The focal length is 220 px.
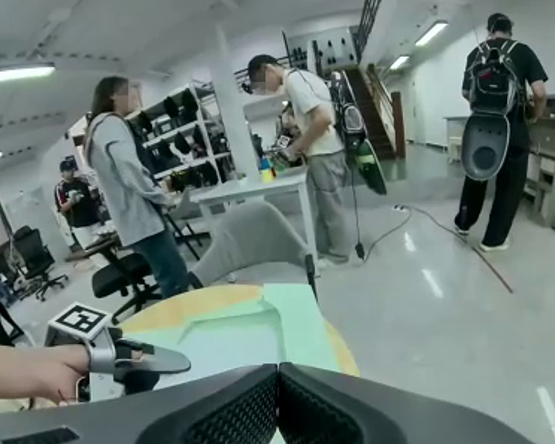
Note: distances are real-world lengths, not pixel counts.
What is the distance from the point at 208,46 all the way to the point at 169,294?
112.40 inches

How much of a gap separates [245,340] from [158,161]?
113.43 inches

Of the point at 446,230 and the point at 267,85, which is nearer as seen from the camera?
the point at 267,85

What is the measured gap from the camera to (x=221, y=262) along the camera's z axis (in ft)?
3.11

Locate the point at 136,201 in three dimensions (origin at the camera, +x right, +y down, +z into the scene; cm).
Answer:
(-68.2, -11.1, 100.7)

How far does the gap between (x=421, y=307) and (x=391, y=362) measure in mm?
439

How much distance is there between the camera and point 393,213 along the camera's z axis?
7.935 feet

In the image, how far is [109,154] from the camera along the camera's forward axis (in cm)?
90.9

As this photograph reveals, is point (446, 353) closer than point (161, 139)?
Yes

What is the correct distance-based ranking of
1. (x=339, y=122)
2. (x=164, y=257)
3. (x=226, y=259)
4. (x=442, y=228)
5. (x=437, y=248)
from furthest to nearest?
(x=442, y=228) > (x=437, y=248) > (x=339, y=122) > (x=164, y=257) > (x=226, y=259)

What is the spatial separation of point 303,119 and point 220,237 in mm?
873

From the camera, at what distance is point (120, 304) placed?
1846 millimetres

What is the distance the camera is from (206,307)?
1.580 feet

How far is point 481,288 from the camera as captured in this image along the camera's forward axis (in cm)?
112.9

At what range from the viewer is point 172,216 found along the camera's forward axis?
2.24 m

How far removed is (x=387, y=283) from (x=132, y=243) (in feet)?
5.21

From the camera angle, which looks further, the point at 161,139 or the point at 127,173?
the point at 161,139

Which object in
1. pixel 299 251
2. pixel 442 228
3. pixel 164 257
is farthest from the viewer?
pixel 442 228

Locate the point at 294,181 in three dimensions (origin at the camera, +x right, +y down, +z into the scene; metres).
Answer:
(0.107, -0.261, 1.426)

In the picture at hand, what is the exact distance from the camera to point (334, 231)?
1627 millimetres

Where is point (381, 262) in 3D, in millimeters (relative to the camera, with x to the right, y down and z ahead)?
(817, 311, 1653)

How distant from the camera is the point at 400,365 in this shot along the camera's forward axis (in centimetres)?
87.1

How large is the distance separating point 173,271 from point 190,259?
134.6 cm
